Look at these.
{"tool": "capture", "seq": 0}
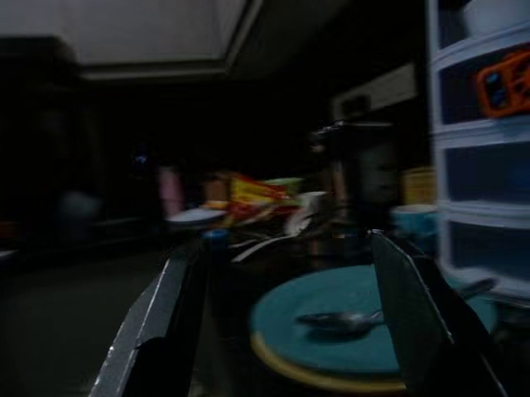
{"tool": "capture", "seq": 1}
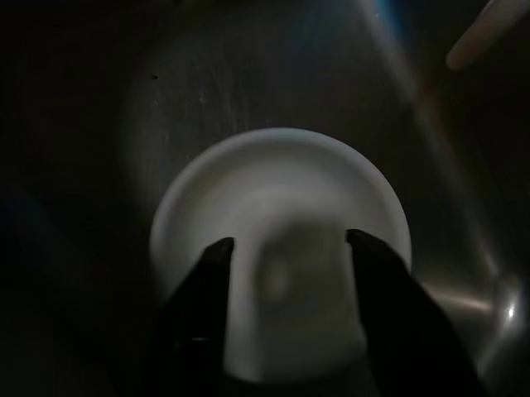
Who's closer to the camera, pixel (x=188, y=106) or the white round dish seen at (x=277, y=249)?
the white round dish seen at (x=277, y=249)

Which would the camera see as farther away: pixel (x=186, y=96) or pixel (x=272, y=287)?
pixel (x=186, y=96)

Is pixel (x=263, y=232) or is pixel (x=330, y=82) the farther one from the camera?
pixel (x=330, y=82)

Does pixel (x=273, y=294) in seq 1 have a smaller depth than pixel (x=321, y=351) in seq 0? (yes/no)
yes

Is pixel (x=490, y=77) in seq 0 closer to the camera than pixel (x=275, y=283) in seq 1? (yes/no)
no

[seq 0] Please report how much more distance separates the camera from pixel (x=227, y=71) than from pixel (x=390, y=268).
around 118.1 centimetres

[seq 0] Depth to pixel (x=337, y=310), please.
around 34.5 centimetres

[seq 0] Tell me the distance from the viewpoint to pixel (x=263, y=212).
around 101.2 centimetres

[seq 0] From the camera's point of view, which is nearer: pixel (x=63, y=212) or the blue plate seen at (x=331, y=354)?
the blue plate seen at (x=331, y=354)

